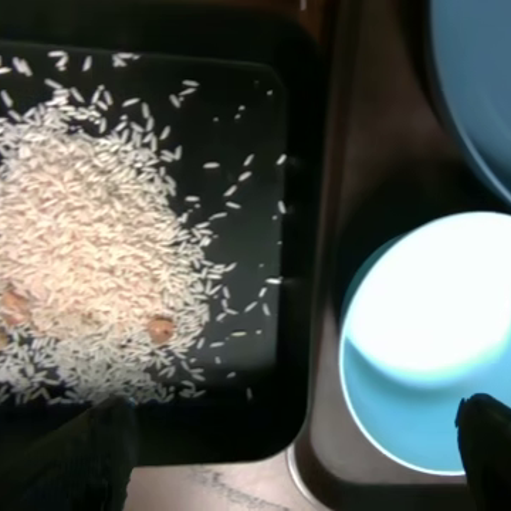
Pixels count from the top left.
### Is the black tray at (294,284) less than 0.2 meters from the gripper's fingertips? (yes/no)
yes

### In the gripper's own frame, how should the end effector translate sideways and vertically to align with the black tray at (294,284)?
0.001 meters right, 0.039 meters down

